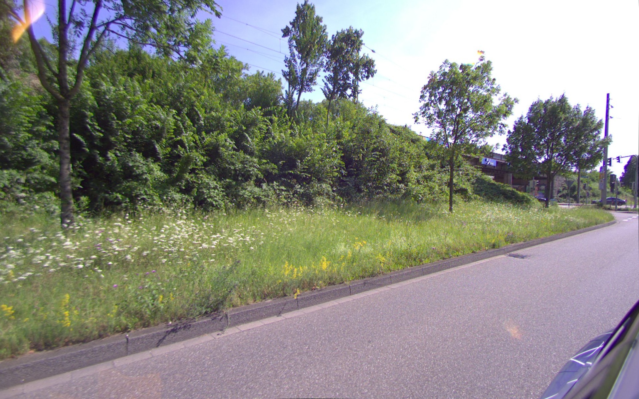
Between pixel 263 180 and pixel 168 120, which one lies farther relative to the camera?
pixel 263 180

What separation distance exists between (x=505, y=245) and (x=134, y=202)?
10094mm

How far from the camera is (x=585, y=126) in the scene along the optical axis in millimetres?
22536

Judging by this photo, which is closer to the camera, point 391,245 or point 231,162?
point 391,245

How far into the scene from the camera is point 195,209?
364 inches

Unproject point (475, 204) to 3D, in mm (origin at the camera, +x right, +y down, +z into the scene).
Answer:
(9674, 496, 20002)

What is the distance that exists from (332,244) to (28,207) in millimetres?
7053

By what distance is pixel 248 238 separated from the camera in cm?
680

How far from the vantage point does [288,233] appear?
22.6ft

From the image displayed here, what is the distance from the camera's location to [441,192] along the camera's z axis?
19875mm

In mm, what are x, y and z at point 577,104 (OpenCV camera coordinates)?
(18614, -6200, 23420)

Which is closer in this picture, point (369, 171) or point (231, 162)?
point (231, 162)

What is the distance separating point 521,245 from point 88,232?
10.9m

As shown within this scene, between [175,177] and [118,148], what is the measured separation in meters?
2.08

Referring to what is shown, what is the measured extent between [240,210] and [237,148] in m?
4.19

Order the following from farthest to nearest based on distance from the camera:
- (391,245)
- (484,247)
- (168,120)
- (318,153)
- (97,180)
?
(318,153) > (168,120) > (97,180) > (484,247) > (391,245)

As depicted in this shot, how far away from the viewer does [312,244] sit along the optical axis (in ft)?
22.3

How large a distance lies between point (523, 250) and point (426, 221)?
334cm

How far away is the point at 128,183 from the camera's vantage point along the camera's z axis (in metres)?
8.83

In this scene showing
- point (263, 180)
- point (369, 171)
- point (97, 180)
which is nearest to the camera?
point (97, 180)

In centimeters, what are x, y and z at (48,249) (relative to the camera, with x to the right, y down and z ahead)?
(-443, 87, 550)

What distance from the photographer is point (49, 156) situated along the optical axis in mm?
8699

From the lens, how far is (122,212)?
27.7 ft
